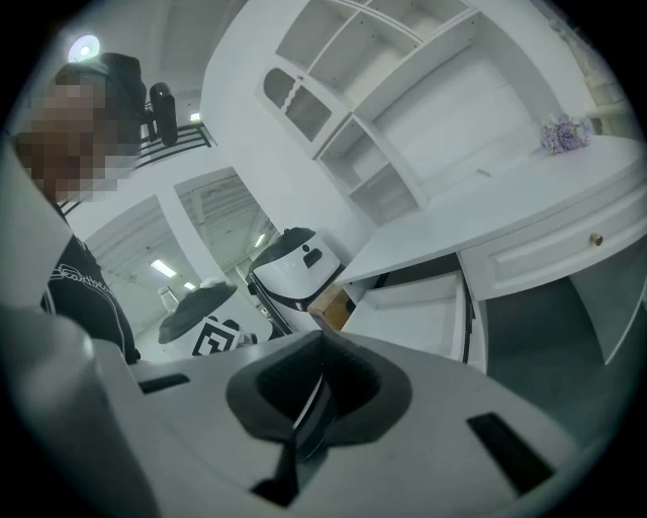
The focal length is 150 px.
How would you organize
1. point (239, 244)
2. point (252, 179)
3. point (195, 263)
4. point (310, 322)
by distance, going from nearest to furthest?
point (310, 322) < point (195, 263) < point (252, 179) < point (239, 244)

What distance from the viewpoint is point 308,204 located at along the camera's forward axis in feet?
4.125

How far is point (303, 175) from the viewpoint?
1128mm

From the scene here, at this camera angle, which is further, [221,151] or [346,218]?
[221,151]

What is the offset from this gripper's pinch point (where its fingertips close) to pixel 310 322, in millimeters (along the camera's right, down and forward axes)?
(-75, 361, 815)

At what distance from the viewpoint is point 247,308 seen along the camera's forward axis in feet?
2.410

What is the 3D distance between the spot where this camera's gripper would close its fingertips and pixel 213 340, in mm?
167

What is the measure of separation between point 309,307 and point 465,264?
0.626 metres

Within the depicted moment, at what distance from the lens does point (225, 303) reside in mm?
649

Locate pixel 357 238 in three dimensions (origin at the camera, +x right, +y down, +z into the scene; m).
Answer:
(0.254, -0.142, 1.135)

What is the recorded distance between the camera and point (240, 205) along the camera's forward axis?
2954mm

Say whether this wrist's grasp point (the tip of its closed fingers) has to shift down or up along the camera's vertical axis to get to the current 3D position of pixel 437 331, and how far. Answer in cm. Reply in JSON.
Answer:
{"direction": "down", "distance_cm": 13.8}

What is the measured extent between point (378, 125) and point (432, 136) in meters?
0.277

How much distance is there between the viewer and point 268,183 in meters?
1.417

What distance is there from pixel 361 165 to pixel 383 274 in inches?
25.43

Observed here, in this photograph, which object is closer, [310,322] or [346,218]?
[310,322]

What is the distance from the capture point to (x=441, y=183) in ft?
1.990

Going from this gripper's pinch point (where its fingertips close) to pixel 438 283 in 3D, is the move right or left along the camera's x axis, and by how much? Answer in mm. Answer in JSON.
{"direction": "right", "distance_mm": 335}

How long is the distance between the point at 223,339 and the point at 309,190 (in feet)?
3.923

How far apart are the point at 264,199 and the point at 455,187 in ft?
5.530

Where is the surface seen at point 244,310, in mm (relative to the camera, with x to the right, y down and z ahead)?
(-408, 272, 709)

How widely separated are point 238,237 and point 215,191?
7.685 feet

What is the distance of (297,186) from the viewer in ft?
4.012

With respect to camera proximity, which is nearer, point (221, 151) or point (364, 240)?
point (364, 240)

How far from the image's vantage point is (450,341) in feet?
0.873

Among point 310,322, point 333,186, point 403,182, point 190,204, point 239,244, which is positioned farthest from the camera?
point 239,244

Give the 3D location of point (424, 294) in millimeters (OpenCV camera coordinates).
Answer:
(315, 119, 422)
